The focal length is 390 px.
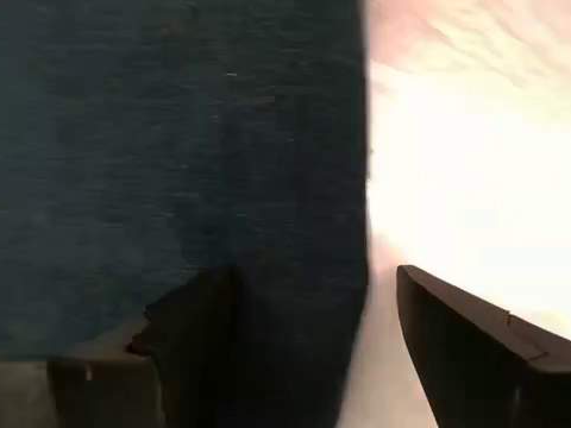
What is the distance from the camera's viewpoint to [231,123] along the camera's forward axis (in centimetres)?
10.8

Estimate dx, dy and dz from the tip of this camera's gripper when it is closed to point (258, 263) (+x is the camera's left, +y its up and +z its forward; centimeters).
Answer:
(1.5, 0.5, -0.2)

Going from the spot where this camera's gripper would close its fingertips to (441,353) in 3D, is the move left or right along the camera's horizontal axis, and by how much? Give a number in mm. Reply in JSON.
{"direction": "right", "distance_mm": 25}

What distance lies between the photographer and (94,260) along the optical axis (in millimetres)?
107

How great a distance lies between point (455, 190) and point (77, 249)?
4.38 inches

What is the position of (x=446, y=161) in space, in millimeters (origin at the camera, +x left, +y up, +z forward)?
(-49, 16, 118)

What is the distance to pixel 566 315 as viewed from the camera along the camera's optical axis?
10.6 centimetres

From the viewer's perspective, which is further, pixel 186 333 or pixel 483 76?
pixel 483 76

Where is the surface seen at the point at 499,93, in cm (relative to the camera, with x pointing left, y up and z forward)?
(-6.5, 3.7, 11.8)

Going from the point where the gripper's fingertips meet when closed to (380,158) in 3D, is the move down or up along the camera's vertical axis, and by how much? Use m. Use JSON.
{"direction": "up", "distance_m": 0.036}

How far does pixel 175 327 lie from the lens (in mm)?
68

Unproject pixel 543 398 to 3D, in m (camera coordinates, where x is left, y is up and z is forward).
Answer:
(-0.037, -0.026, 0.055)

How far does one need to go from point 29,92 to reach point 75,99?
13mm

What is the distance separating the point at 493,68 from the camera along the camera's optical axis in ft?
0.392

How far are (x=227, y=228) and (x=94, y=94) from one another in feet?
0.175

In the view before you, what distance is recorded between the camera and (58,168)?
0.108 metres

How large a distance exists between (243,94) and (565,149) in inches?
3.69

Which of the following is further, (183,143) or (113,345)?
(183,143)

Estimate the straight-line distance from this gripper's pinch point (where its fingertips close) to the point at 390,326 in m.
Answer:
0.027

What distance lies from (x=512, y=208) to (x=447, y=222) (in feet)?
0.059

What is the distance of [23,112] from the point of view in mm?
107

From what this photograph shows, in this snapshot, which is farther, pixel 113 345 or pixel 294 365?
pixel 294 365

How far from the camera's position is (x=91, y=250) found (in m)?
0.108

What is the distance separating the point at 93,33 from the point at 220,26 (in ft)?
0.117

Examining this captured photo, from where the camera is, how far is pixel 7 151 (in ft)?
0.351
